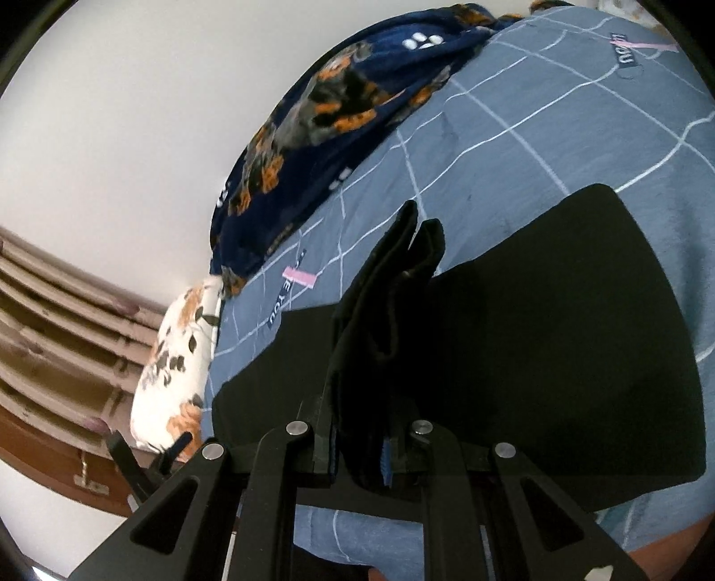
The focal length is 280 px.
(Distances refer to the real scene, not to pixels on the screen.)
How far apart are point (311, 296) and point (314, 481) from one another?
301 mm

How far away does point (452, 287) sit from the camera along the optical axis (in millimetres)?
151

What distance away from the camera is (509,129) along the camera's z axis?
0.19m

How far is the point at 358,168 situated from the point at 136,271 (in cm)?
97.4

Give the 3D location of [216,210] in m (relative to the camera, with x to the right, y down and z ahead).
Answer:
(-0.372, -0.244, 0.628)

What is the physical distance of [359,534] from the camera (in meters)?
0.16

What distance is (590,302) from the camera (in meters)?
0.09

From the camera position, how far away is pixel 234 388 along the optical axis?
1.272 feet

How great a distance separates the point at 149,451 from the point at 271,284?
0.76m

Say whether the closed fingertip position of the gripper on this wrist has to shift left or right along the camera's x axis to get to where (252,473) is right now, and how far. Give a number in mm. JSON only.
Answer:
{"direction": "left", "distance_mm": 27}

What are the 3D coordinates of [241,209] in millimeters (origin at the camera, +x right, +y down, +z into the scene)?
(-229, -185, 488)

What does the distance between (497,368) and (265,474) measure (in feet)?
0.36

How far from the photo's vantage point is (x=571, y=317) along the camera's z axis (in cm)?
9.8

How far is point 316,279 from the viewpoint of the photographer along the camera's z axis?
35.8cm

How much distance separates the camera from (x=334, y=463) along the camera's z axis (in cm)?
6.7

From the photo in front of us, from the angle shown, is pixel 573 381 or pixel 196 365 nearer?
pixel 573 381

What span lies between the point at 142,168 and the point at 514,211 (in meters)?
0.81

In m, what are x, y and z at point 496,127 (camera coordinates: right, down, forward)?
(0.136, -0.170, 0.199)

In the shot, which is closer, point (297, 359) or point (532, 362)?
point (532, 362)

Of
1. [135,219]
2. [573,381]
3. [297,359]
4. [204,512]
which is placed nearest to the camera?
[204,512]

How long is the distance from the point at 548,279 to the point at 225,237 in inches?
23.74

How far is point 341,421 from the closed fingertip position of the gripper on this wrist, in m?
0.05

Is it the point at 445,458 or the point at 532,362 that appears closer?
the point at 445,458

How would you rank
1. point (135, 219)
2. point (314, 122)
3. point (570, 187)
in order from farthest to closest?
1. point (135, 219)
2. point (314, 122)
3. point (570, 187)

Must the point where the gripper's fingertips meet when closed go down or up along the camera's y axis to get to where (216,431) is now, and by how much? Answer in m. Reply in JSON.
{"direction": "down", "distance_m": 0.196}

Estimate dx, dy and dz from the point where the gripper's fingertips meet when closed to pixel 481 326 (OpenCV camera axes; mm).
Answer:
(64, -24, 1)

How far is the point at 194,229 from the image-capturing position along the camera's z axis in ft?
2.30
